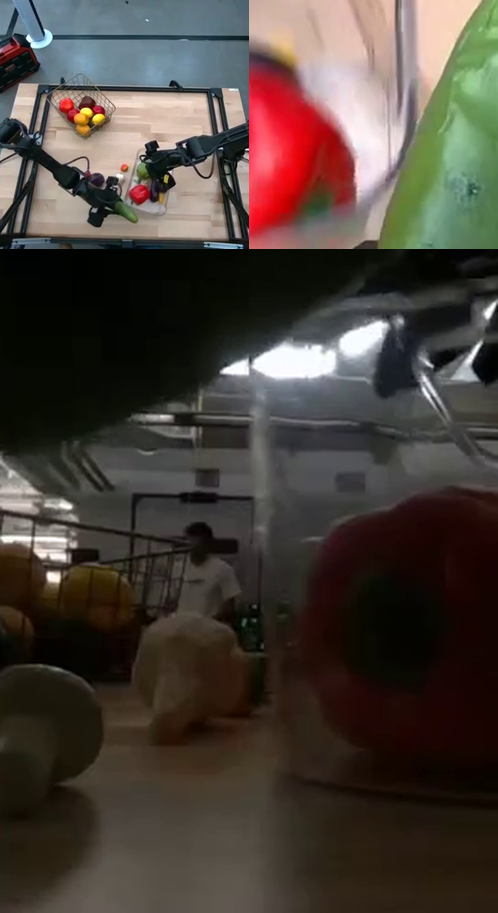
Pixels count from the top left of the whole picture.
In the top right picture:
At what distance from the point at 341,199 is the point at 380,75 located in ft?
0.360

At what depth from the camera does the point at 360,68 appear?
28.1 centimetres

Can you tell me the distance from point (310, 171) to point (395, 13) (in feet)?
0.557

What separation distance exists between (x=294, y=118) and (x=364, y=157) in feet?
0.246

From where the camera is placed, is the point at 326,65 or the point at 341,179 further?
the point at 326,65

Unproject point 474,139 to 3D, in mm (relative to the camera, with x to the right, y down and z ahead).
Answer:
(18, 3, 83)

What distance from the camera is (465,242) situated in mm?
77

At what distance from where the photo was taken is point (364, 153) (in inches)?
9.57

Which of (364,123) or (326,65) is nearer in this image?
(364,123)

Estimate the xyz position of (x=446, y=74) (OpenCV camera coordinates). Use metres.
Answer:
(0.015, -0.010, 0.093)

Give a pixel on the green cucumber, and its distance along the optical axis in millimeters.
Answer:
(493, 190), 79 millimeters

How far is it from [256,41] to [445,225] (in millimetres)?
245

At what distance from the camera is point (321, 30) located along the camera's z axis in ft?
0.993

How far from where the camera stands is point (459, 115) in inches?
3.37

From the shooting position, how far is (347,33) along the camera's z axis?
0.299 metres

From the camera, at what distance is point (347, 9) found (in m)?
0.314

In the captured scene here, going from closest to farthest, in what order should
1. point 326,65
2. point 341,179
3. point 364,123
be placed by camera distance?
point 341,179 → point 364,123 → point 326,65

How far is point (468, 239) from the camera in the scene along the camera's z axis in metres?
0.077
